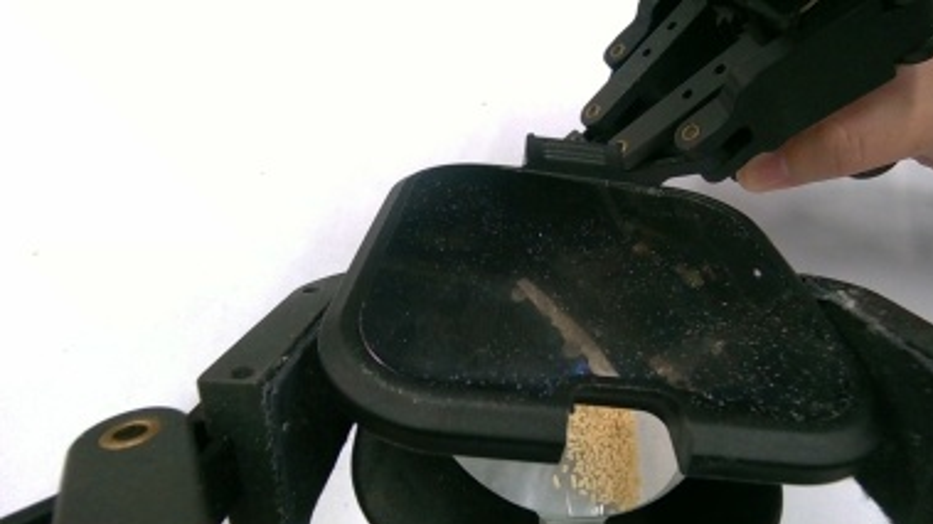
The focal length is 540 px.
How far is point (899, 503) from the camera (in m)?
0.074
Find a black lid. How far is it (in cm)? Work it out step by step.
Pixel: (550, 291)
Edges: (336, 298), (839, 341)
Size in pixels = sqrt((839 - 336)^2 + (341 - 298)^2) = 505 px
Physical size ≈ 7.4 cm
Depth = focal length * physical size / size in pixels = 540 * 7.4 / 505 = 7.9 cm
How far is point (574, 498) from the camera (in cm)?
7.6
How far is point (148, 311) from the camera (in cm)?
18.4
